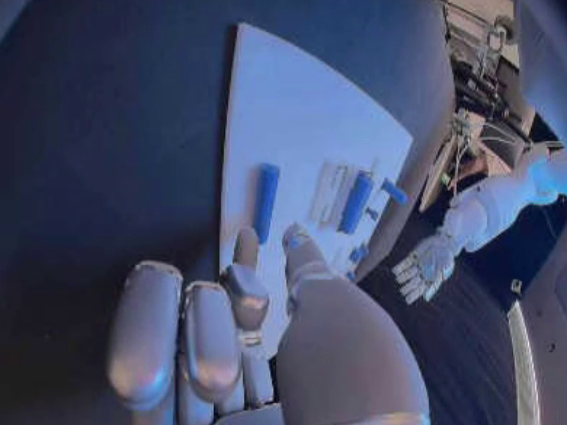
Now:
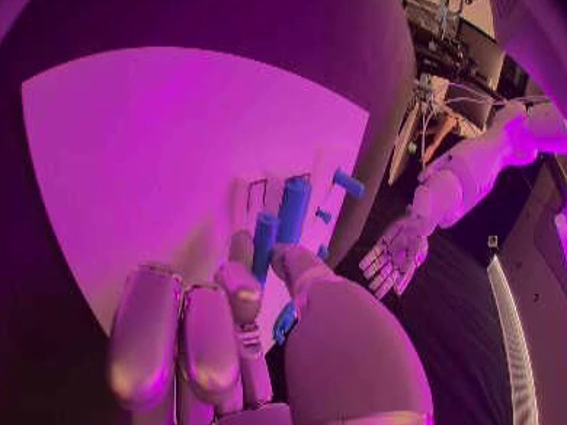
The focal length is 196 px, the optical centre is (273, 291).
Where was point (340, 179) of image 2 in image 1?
[387, 186]
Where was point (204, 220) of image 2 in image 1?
[303, 178]
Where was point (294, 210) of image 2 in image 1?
[361, 193]
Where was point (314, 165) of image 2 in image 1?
[372, 167]
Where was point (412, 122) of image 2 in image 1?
[447, 154]
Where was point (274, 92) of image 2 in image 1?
[358, 103]
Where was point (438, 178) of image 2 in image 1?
[467, 205]
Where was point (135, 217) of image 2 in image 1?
[270, 151]
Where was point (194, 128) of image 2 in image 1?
[315, 110]
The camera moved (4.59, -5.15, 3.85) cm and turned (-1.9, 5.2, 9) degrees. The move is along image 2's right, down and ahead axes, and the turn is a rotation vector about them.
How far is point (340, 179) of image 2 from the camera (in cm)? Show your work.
Same point in image 1: (387, 186)
Lens distortion: too large to triangulate
Depth by eye ≈ 23.8 cm
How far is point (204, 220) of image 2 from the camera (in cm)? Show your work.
Same point in image 1: (303, 178)
Lens distortion: too large to triangulate
Depth by eye ≈ 12.6 cm
